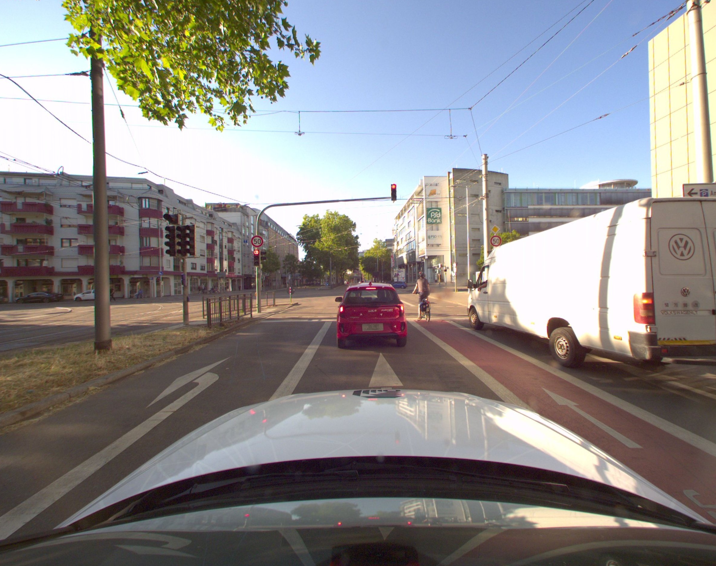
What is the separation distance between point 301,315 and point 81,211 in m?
46.0

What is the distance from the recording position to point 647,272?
3.62 m

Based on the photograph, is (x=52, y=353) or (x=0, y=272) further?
(x=0, y=272)

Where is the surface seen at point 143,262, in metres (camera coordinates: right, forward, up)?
(-30.72, 43.43, 2.92)

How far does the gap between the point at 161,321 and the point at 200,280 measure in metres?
50.0

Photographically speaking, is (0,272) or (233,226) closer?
(0,272)

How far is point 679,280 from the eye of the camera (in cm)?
359

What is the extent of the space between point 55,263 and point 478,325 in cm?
5644

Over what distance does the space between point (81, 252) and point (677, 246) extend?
56.2 metres

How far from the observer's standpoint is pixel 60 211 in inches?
1671

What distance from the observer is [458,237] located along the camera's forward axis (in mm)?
61981

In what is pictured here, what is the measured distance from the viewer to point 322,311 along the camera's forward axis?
48.9ft

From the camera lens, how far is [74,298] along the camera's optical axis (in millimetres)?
40687

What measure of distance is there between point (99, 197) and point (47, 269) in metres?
50.4

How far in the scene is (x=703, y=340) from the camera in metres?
3.52

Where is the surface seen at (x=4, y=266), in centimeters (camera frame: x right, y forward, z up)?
(-4705, 4146, 219)

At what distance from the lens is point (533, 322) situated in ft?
19.3

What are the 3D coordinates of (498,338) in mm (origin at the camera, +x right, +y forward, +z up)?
(3677, 7483, -1432)

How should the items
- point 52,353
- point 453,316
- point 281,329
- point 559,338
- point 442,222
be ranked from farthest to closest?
point 442,222, point 453,316, point 281,329, point 52,353, point 559,338

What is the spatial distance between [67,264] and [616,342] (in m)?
58.6

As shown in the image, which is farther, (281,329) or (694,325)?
(281,329)

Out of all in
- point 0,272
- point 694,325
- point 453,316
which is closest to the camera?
point 694,325

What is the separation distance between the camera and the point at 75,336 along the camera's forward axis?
10.1 m
